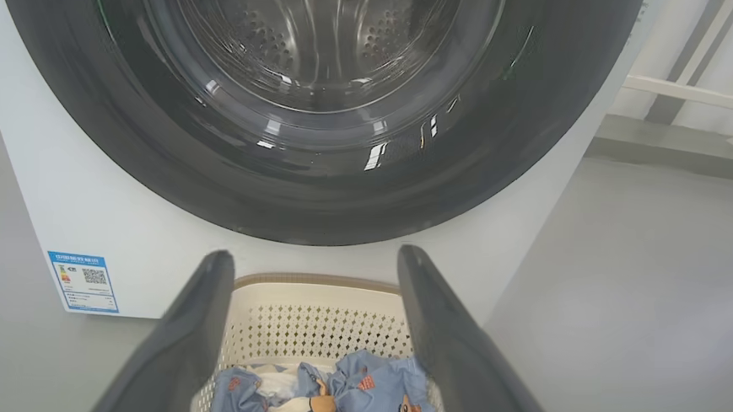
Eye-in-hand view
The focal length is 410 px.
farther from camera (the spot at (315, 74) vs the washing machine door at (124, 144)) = the spot at (315, 74)
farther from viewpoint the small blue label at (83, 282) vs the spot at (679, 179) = the spot at (679, 179)
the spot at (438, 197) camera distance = 16.4 in
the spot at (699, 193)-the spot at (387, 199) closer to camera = the spot at (387, 199)
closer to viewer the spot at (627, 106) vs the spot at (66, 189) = the spot at (66, 189)
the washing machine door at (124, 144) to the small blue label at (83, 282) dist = 9.6 in
